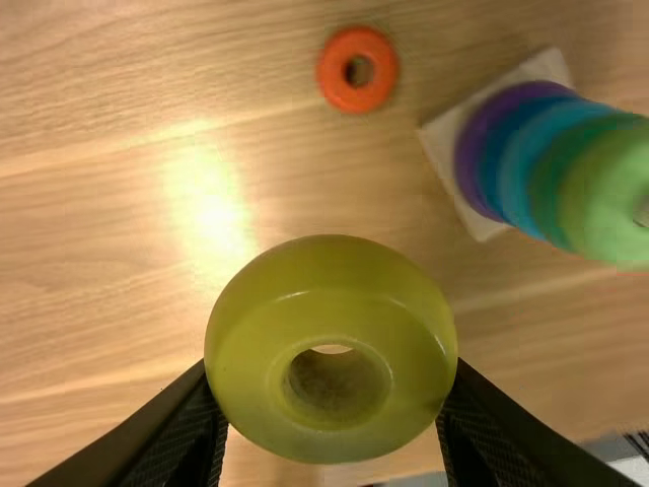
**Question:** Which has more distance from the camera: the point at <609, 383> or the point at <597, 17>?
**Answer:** point at <609, 383>

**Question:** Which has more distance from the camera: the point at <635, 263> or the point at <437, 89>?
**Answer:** point at <437, 89>

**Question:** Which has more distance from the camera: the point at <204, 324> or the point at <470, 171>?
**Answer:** point at <204, 324>

